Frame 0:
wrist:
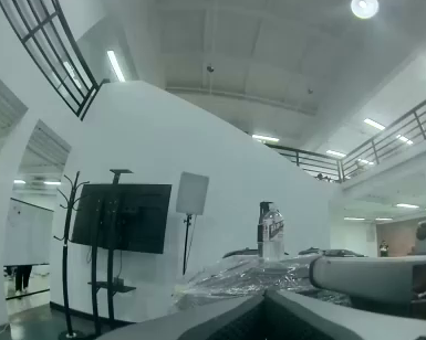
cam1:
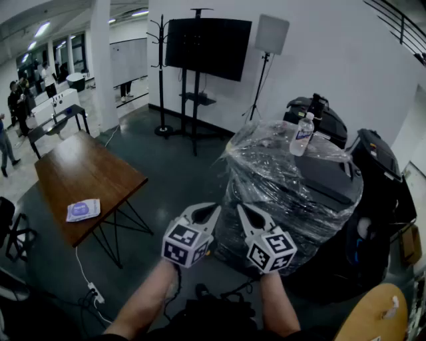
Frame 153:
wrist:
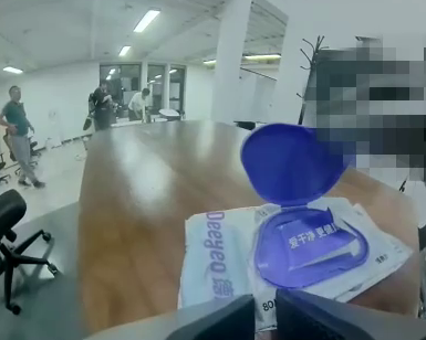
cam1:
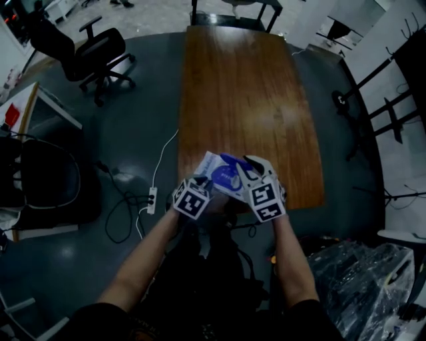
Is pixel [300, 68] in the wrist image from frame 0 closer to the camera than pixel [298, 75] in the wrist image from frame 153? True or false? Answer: false
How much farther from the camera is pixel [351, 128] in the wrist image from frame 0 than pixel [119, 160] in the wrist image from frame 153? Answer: 14.0ft
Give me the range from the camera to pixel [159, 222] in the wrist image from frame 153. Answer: 0.6ft
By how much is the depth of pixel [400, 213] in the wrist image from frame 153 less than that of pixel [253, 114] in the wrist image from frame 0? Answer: 20.4ft
